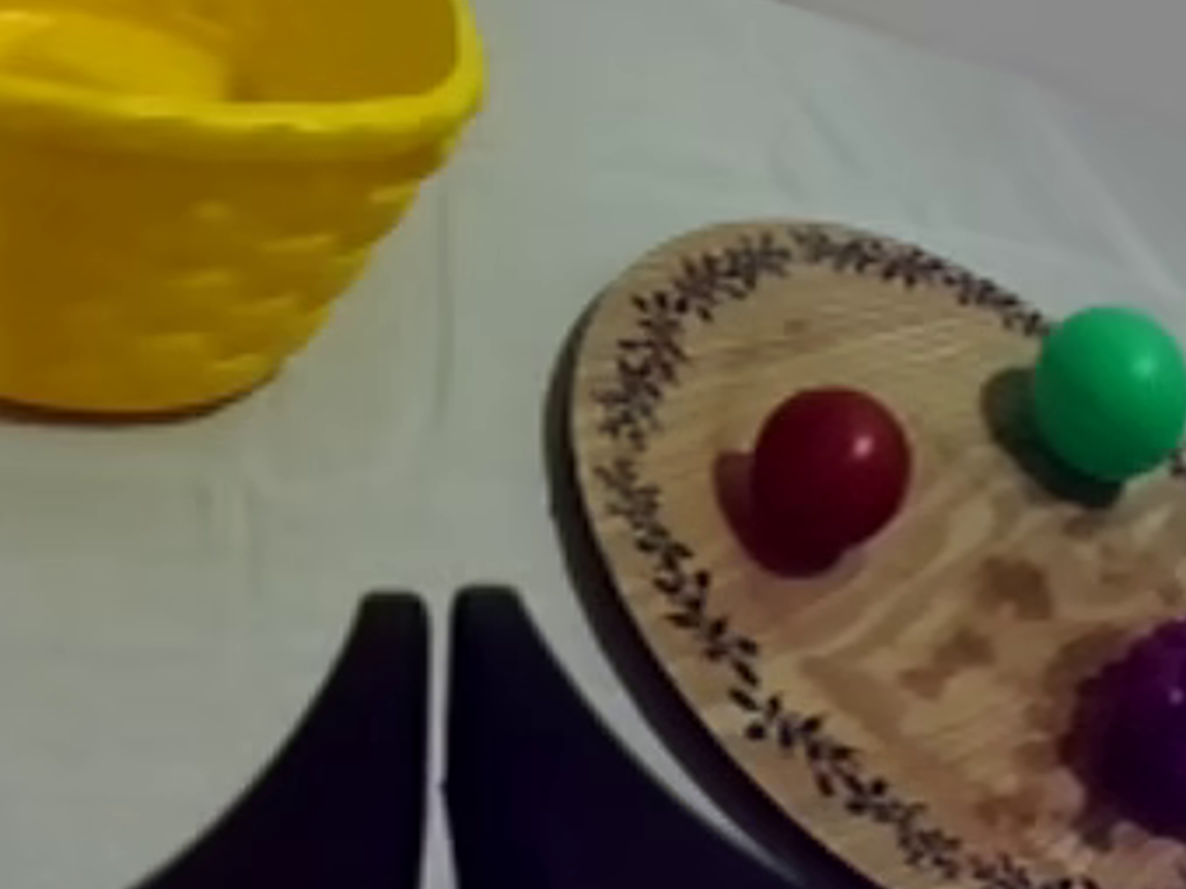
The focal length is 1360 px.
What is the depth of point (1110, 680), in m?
0.395
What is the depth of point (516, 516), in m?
0.399
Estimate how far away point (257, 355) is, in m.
0.378
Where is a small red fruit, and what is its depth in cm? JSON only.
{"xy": [830, 442], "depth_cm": 39.7}
